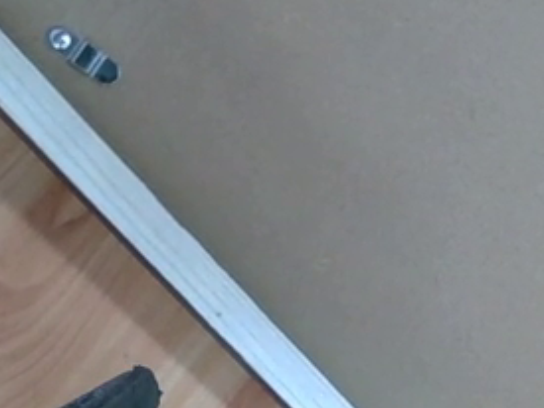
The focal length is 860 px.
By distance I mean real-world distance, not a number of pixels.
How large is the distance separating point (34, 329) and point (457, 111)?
6.46 inches

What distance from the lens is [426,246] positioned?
299 millimetres

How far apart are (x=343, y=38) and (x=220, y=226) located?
3.09 inches

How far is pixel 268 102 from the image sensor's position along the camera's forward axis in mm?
287

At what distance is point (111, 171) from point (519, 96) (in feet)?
0.497

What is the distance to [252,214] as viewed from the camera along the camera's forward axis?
0.281 metres

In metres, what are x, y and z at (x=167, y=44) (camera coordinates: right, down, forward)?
(-0.031, -0.049, 0.280)

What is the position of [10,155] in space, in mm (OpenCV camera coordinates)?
(-85, -15, 305)

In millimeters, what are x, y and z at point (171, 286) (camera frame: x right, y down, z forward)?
(-30, 26, 273)

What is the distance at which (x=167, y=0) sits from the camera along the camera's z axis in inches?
11.13

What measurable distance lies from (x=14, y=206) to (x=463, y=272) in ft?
0.509

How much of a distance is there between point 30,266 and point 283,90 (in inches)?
4.05

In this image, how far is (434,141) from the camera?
30.4cm

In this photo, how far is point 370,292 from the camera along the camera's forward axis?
29.2 cm

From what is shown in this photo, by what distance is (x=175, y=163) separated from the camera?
0.275 metres

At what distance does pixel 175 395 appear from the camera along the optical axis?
0.302m

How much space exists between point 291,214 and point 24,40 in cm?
9.4

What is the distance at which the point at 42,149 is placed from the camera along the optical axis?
0.855ft
